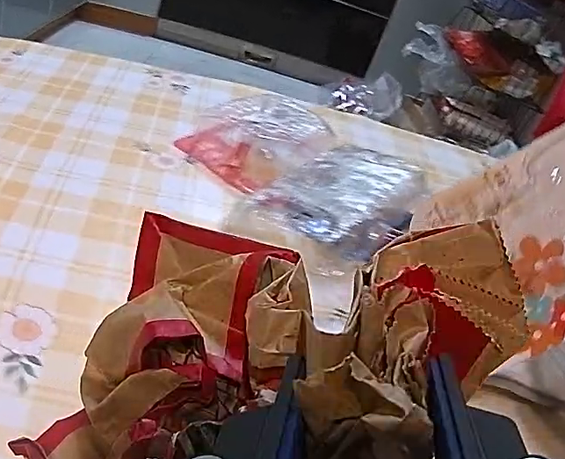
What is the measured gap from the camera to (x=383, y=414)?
0.105m

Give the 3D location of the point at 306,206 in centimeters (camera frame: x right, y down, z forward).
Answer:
(1.8, -1.8, 42.0)

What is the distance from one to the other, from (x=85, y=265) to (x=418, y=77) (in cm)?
164.6

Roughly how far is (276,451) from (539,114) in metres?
1.697

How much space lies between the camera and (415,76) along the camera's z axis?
5.936ft

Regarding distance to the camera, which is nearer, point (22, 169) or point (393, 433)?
point (393, 433)

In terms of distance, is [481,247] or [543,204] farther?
[543,204]

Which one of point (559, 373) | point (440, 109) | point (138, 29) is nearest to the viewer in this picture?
point (559, 373)

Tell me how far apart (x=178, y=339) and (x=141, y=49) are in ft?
6.673

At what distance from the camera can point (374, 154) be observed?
49.1 centimetres

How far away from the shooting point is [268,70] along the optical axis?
7.140 ft

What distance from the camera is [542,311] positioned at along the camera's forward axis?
0.811ft

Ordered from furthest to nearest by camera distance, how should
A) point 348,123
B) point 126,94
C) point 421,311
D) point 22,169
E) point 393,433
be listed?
point 348,123 → point 126,94 → point 22,169 → point 421,311 → point 393,433

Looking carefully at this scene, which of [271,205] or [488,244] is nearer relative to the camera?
[488,244]

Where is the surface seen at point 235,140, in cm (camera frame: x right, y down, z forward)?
(-4.8, -8.9, 53.8)

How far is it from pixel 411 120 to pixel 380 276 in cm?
157.7

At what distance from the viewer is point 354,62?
7.097ft

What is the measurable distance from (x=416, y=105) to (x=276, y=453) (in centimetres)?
171.0

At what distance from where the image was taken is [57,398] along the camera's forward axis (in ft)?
0.859

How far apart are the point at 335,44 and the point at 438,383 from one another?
2171 mm

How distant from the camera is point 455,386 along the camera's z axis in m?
0.102

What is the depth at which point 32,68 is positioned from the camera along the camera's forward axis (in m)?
0.550

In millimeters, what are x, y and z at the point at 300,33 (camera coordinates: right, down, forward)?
(59, -795, 2100)
